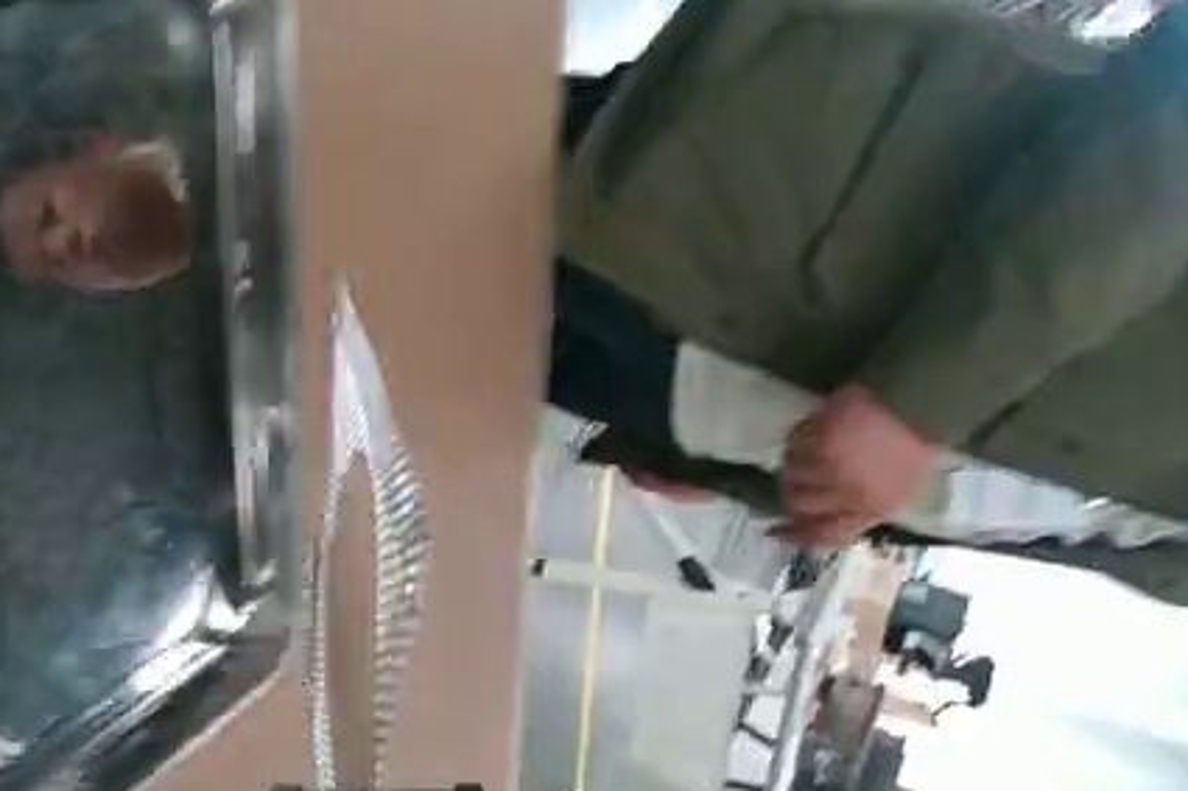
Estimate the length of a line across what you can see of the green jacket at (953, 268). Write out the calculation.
True span ≈ 26.3 cm
Edge pixels: (934, 437), (983, 12)
Apparent span = √((983 - 934)² + (437 - 12)²) = 428 px
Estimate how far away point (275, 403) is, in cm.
38.3
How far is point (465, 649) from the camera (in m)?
0.63
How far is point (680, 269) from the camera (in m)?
0.70
